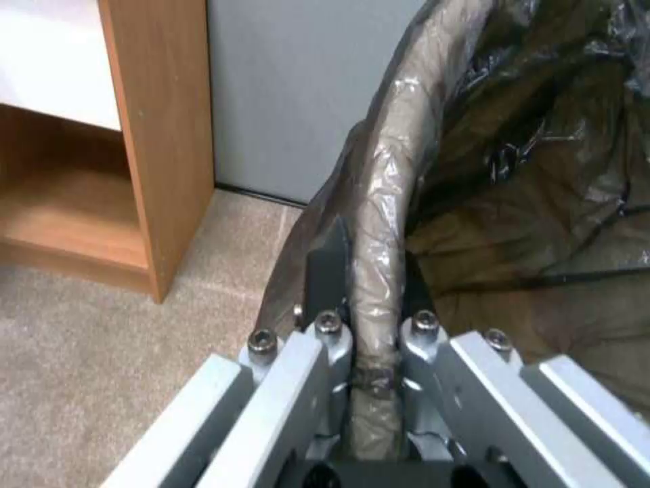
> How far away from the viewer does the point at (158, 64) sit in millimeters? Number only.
499
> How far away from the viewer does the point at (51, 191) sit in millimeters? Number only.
649
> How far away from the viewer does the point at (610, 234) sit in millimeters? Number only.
194
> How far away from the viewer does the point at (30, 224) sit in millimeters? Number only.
594
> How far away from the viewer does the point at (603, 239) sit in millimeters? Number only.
196
